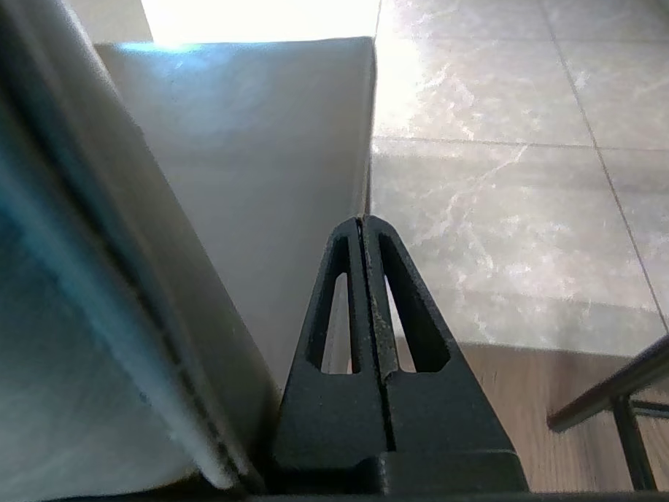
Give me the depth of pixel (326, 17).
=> 1.77 m
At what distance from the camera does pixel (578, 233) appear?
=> 1.03 m
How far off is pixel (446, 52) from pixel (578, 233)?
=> 0.85 m
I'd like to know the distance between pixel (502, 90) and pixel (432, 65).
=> 0.25 m
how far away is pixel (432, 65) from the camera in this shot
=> 1.52 m
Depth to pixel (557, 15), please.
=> 1.73 m
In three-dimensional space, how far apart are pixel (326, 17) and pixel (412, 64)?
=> 0.46 m
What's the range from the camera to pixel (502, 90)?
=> 1.42 m
